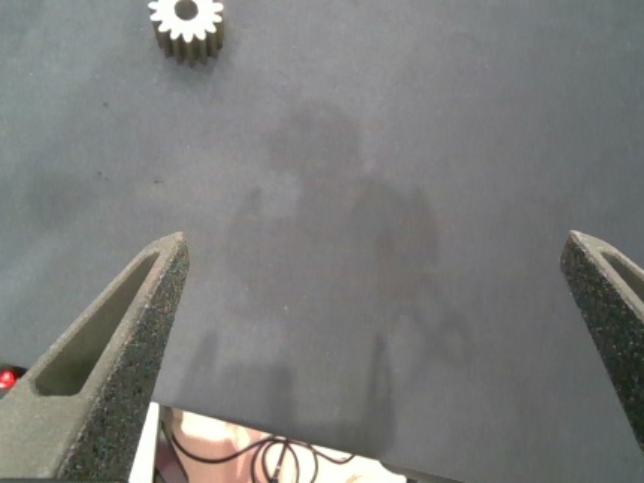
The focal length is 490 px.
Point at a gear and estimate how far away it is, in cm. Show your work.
Pixel: (186, 45)
Endpoints: (156, 32), (223, 32)
Size in pixels = 223 − 156 = 67 px
True size ≈ 3.9 cm
Depth = focal length × true size ÷ size in pixels = 490 × 3.9 ÷ 67 = 28.5 cm
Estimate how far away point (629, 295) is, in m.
0.098
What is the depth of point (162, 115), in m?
0.302
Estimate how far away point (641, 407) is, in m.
0.093
